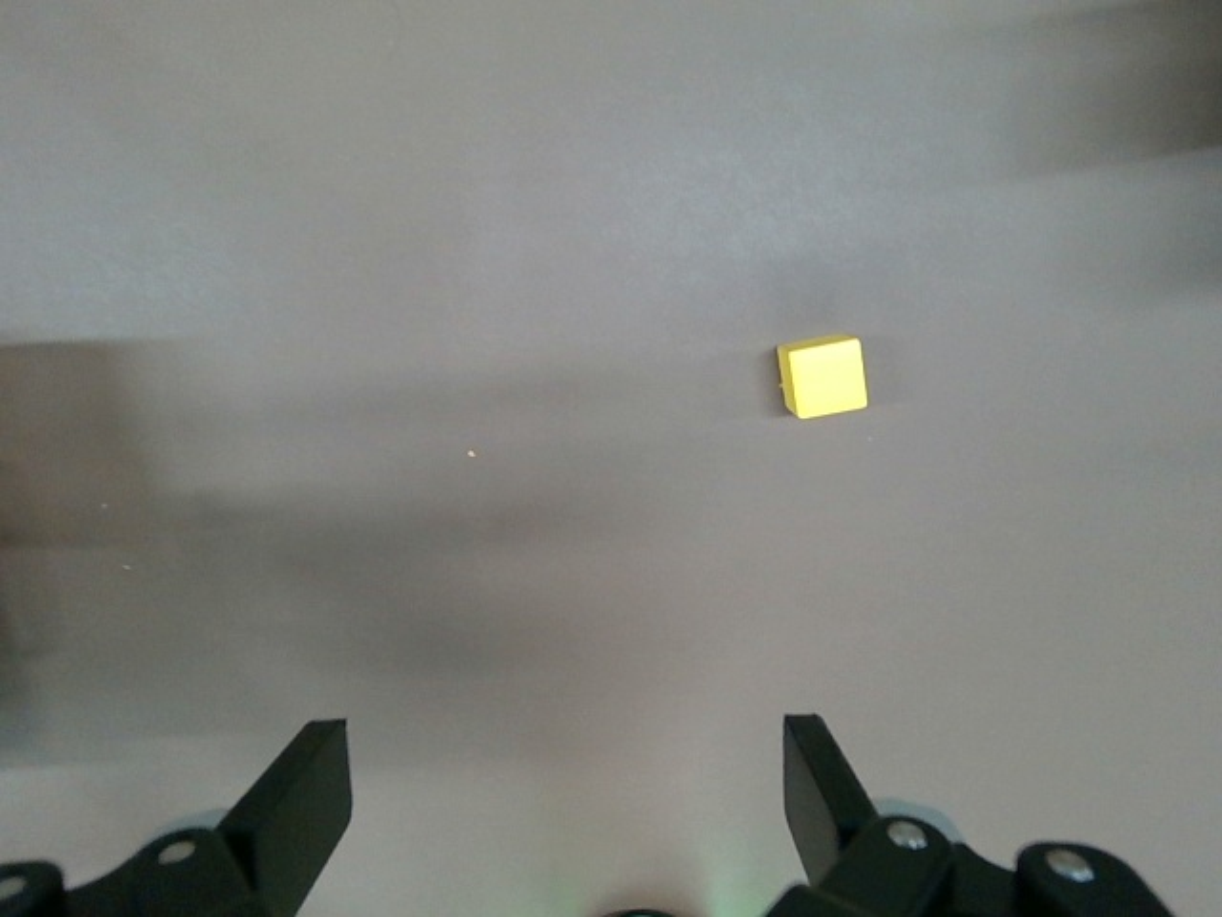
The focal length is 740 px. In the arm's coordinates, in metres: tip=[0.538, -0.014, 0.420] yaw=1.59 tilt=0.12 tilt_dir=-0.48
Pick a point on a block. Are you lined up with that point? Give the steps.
Block: pixel (821, 367)
Spot straight below the gripper: (627, 420)
Offset right in the picture ≈ 0.135 m
Offset up in the picture ≈ 0.044 m
Picture right, in the arm's axes = (cos(yaw), sin(yaw)) = (cos(1.59), sin(1.59)) = (-0.019, 1.000)
Picture up, in the arm's axes = (-sin(yaw), cos(yaw)) = (-1.000, -0.019)
Move = offset right × picture right + offset up × picture up = 0.135 × (-0.019, 1.000) + 0.044 × (-1.000, -0.019) = (-0.047, 0.134) m
New position = tip + move = (0.538, -0.014) + (-0.047, 0.134) = (0.491, 0.120) m
Distance to move = √((-0.047)² + 0.134²) = 0.142 m
Lined up (within 0.02 m)? 0.142 ≥ 0.02, so no
